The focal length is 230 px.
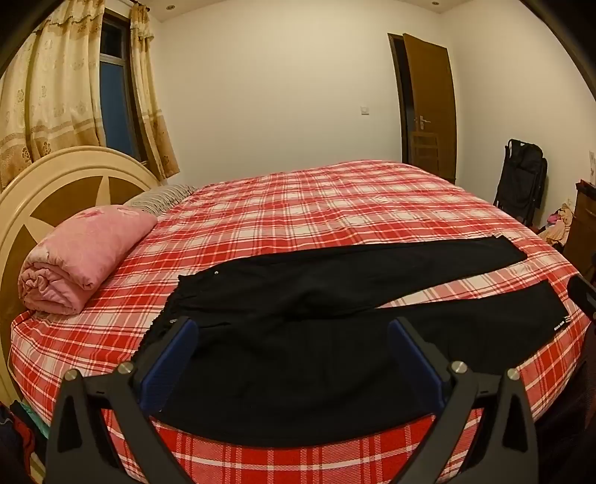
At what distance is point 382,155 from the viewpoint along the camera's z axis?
7.380 feet

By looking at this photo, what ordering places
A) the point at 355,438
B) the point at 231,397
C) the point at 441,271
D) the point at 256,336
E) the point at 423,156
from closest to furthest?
the point at 355,438
the point at 231,397
the point at 256,336
the point at 441,271
the point at 423,156

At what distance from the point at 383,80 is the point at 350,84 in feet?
1.372

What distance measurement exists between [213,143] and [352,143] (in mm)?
1468

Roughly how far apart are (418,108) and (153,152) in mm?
2587

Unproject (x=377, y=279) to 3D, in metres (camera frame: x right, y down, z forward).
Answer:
(0.166, 0.048, 0.416)

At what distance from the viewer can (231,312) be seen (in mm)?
369

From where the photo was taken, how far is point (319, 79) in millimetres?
1815

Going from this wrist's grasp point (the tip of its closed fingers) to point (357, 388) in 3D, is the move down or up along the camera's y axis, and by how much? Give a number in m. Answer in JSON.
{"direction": "down", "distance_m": 0.133}

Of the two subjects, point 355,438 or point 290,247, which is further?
point 290,247

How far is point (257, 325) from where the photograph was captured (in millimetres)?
330

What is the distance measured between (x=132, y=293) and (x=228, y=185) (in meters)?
1.032

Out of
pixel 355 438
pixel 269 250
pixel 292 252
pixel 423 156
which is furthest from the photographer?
pixel 423 156

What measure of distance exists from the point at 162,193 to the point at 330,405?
1.297 m

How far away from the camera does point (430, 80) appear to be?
1.633m

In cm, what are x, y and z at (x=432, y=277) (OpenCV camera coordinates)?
(28.0, 4.7, 38.9)

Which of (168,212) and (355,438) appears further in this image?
(168,212)

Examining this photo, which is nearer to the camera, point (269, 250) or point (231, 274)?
point (231, 274)

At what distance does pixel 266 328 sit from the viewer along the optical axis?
1.081 feet

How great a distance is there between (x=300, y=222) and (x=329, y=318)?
16.84 inches

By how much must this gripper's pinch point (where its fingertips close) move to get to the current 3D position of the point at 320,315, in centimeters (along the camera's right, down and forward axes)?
(4.8, 6.4, 22.2)

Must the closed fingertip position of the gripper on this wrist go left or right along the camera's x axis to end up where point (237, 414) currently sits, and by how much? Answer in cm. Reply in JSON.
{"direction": "left", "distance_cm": 6.5}

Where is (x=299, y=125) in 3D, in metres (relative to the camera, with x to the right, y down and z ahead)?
(0.082, -1.305, 2.050)

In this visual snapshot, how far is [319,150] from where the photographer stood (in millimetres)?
2195

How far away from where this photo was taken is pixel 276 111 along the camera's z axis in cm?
196.2

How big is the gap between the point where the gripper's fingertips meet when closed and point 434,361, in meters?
0.084

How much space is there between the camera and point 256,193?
41.79 inches
